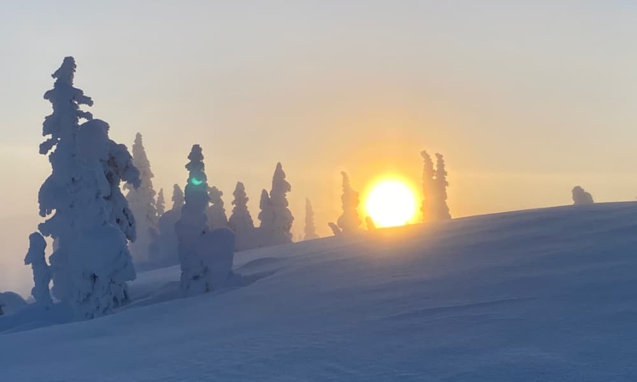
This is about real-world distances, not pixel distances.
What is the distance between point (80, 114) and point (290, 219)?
3301cm

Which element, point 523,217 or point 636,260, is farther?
point 523,217

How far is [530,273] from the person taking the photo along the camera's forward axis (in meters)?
8.24

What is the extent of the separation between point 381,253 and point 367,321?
603cm

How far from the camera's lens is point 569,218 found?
1342 centimetres

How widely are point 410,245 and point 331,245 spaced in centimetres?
693

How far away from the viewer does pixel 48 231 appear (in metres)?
24.3

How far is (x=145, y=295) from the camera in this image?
22.7m

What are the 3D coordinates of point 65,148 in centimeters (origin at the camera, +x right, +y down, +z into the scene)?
(-1202, -205, 2291)

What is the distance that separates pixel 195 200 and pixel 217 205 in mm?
33939

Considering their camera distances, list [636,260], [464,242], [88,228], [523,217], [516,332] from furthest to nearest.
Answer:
1. [88,228]
2. [523,217]
3. [464,242]
4. [636,260]
5. [516,332]

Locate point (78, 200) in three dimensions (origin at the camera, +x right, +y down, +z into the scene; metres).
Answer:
(-11.14, 0.43, 22.28)

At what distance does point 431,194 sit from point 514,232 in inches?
1820

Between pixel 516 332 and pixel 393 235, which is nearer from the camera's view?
pixel 516 332

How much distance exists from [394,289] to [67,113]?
20.6m

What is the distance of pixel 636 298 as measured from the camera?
6176mm

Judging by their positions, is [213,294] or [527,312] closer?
[527,312]

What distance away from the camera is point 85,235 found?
21.6 meters

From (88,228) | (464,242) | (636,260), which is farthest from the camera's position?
(88,228)

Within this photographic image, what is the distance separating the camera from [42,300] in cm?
2581

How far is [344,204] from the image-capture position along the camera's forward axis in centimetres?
6738

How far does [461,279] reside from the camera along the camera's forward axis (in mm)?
8602

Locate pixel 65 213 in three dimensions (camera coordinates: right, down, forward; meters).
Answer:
(-12.36, 1.10, 23.48)
